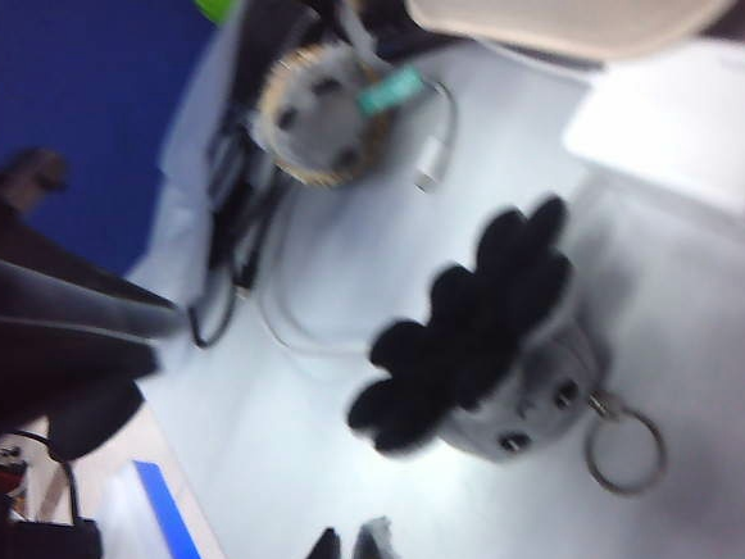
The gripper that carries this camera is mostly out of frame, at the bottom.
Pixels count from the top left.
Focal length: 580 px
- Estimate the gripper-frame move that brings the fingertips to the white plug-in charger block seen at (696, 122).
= 87 mm right, then 41 mm up, then 101 mm forward
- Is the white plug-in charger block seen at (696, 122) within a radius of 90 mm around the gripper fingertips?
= no
